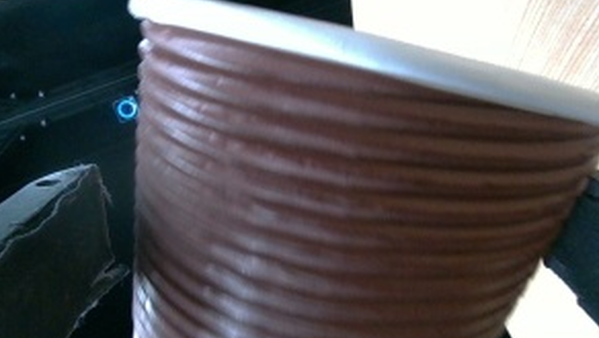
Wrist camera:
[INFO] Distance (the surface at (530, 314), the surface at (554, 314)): 41 mm
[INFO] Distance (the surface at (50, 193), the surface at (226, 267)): 36 mm
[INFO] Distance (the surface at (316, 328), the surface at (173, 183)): 30 mm
